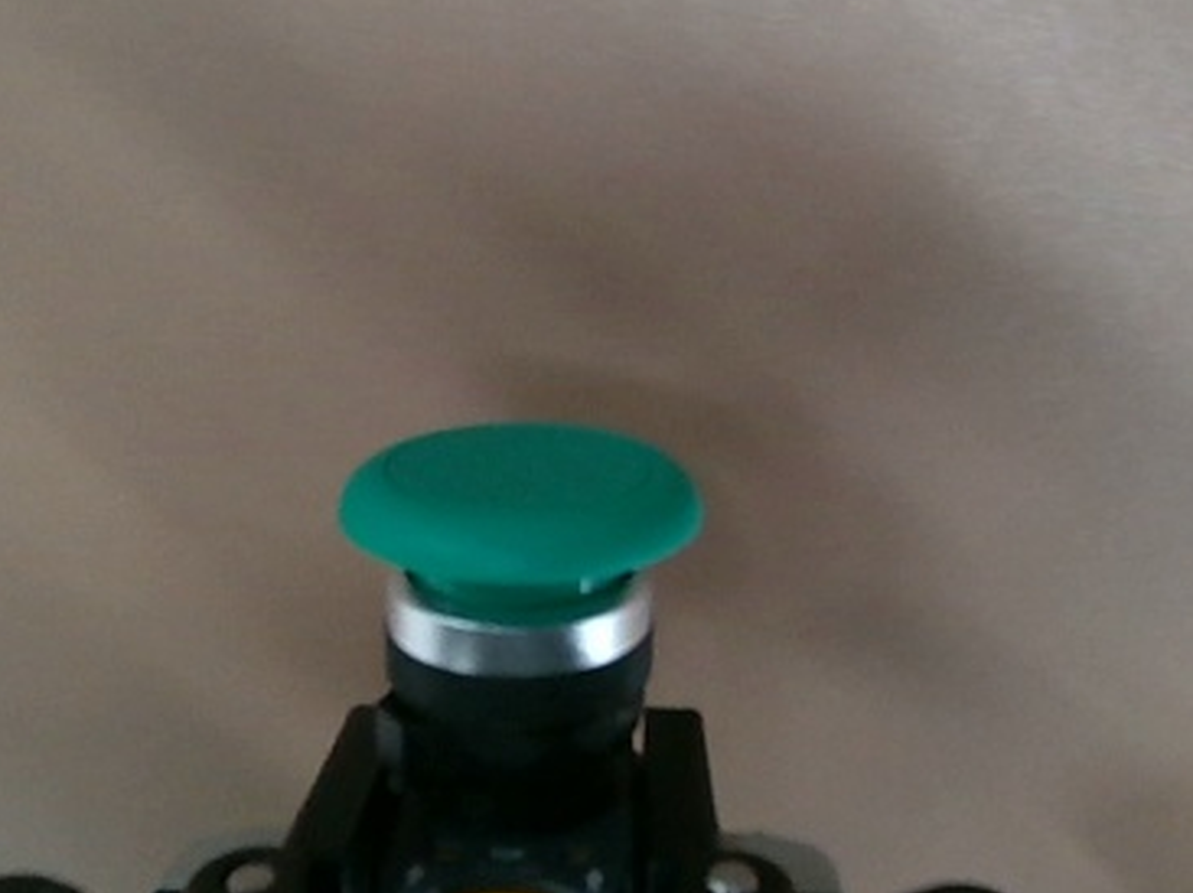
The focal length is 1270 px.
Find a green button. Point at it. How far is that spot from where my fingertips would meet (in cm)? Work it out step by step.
Where the fingertips would meet: pixel (531, 790), depth: about 16.4 cm
Green button: pixel (516, 523), depth: about 13.4 cm
Ahead = object depth - fingertip depth = 13.4 - 16.4 = -3.0 cm
Right of the fingertips: about 0.0 cm
Down from the fingertips: about -3.9 cm
Distance = sqrt(ahead^2 + right^2 + down^2) = sqrt((-3.0)^2 + 0.0^2 + (-3.9)^2) = 4.9 cm
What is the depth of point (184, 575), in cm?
22.9
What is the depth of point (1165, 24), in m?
0.19
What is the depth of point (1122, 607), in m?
0.21
